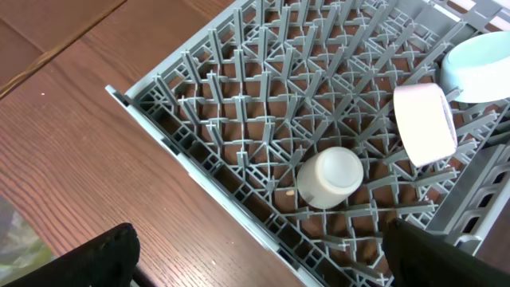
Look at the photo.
Is the cup at (331, 177) leftward or rightward of the gripper? Right, I think.
From the camera, how far is the cup at (331, 177) in cm? Somewhere near 29.5 cm.
